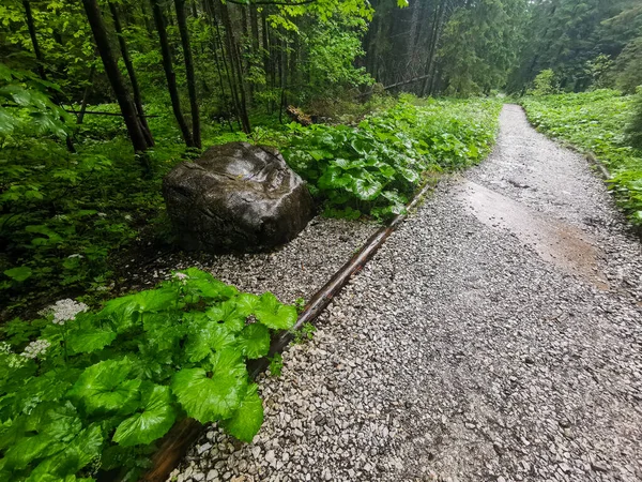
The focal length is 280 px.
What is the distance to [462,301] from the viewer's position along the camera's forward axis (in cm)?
304

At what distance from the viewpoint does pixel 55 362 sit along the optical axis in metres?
1.65

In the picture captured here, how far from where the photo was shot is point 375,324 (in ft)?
9.03

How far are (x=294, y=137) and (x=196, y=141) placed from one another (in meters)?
1.77

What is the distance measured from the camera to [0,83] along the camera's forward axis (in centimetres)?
243

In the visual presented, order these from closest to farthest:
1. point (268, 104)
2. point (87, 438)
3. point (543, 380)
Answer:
point (87, 438) < point (543, 380) < point (268, 104)

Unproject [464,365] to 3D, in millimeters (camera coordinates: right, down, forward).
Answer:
(1240, 1074, 2387)

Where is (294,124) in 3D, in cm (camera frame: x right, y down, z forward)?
(-53, -237, 565)

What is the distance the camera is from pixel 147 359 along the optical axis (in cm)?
166

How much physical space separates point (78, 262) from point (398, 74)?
1956 centimetres

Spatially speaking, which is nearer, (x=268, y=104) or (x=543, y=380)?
(x=543, y=380)

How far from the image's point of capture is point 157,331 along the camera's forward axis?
176 centimetres

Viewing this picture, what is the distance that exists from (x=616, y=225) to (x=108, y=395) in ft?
22.2

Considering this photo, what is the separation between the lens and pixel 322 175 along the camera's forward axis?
14.9 ft

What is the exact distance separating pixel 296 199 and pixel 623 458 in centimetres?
379

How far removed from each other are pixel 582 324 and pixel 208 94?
999cm

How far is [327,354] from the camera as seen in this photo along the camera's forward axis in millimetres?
2447

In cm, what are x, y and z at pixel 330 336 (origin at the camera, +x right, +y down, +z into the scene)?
(9, 90, 261)

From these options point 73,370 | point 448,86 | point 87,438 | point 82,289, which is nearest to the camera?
point 87,438

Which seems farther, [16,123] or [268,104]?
[268,104]

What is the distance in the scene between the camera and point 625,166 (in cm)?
626

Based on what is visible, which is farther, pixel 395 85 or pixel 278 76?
pixel 395 85

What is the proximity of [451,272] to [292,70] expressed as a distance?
1084 centimetres
